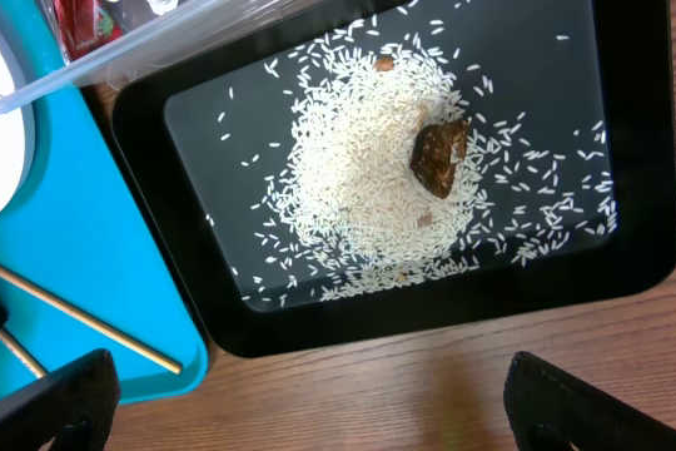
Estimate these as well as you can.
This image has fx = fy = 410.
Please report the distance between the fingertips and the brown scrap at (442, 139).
0.162 m.
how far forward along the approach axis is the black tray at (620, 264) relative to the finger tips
0.132 m.
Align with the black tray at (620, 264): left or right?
Right.
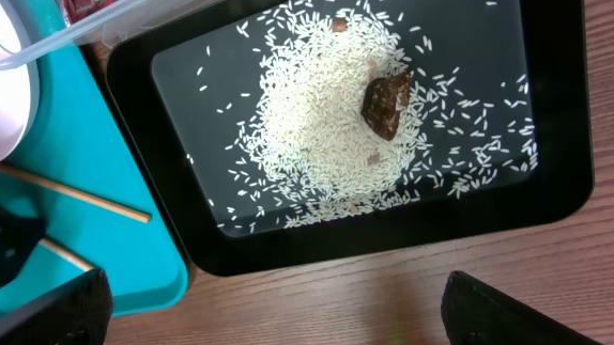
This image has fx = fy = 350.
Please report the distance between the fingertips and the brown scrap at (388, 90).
0.162 m.
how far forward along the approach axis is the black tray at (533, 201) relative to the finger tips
0.132 m.
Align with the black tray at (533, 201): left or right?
Right.
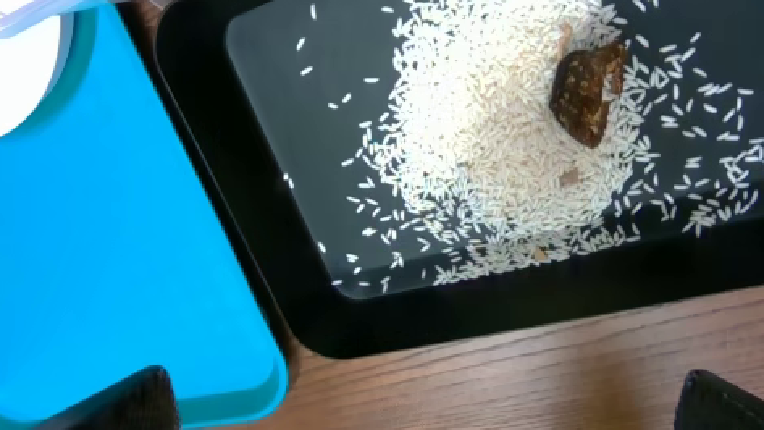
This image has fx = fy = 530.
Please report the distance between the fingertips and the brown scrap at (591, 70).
0.163 m.
